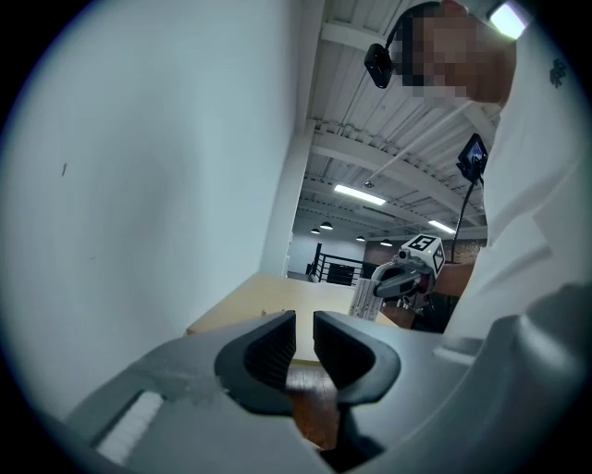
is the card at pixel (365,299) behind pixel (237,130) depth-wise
No
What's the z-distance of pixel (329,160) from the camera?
~2.49 meters
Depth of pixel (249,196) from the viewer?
~0.78 meters
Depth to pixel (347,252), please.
~3.79 meters
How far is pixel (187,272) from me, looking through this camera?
~0.37 meters
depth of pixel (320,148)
~1.90 meters
